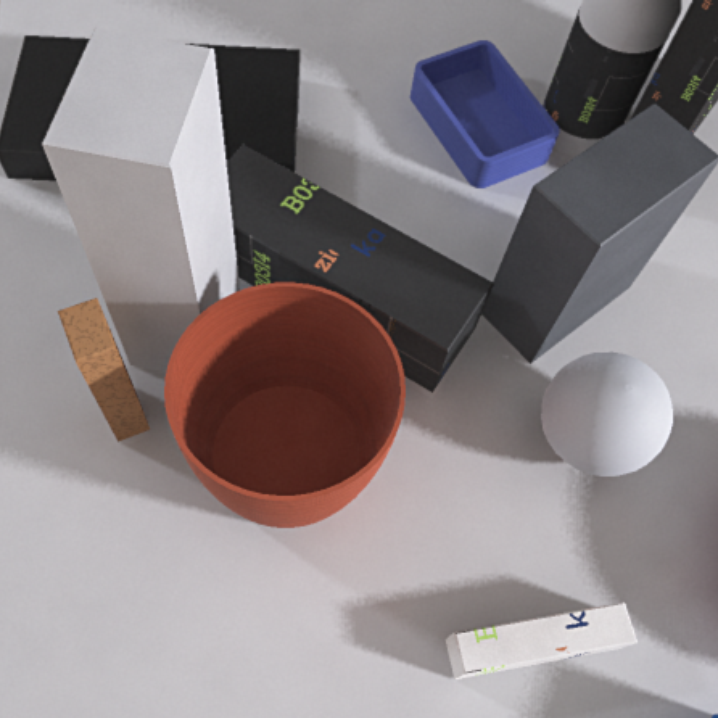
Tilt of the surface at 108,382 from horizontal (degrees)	90°
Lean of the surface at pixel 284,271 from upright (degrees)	0°
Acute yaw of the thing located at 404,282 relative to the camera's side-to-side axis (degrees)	32°
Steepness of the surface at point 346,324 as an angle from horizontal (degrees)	87°
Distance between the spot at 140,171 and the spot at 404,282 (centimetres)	15cm
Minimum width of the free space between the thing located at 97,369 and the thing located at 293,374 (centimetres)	2cm
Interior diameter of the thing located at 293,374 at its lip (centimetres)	9cm
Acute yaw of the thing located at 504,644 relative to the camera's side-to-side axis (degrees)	11°
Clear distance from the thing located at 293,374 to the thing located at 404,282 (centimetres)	2cm
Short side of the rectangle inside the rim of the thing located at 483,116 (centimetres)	5cm
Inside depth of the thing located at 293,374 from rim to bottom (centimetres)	7cm
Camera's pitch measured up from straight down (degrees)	27°
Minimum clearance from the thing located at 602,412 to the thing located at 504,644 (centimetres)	5cm
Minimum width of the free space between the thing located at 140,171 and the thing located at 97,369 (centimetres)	1cm
